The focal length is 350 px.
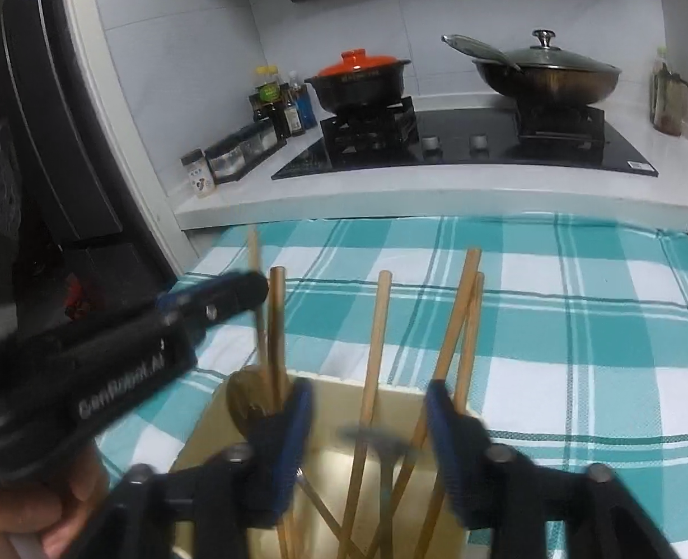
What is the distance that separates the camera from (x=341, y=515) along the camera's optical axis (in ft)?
0.723

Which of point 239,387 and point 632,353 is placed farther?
point 632,353

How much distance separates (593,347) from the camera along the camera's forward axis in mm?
269

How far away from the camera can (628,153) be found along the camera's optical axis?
1.448 feet

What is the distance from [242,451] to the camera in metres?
0.080

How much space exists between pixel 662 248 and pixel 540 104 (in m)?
0.356

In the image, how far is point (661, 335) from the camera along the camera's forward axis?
243 mm

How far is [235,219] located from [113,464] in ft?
1.676

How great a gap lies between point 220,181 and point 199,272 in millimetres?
307

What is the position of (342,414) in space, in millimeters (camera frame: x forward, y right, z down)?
(197, -1, 81)

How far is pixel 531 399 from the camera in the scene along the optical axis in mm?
256

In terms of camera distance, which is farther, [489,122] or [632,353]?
[489,122]

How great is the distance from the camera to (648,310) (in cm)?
27.2

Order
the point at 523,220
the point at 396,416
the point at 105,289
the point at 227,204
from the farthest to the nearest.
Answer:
1. the point at 105,289
2. the point at 227,204
3. the point at 523,220
4. the point at 396,416

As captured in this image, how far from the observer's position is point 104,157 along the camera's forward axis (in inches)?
23.72

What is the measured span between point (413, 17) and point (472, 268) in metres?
0.965

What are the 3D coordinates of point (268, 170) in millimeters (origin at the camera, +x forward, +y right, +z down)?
(775, -181, -258)

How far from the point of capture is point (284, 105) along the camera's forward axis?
0.951 meters

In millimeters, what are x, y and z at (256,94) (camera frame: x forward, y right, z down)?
(910, -272, -558)

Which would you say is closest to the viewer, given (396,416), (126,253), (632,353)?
(396,416)

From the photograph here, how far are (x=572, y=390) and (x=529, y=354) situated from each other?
5.7 cm

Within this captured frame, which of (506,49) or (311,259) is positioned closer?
(311,259)

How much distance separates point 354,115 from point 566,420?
724 millimetres
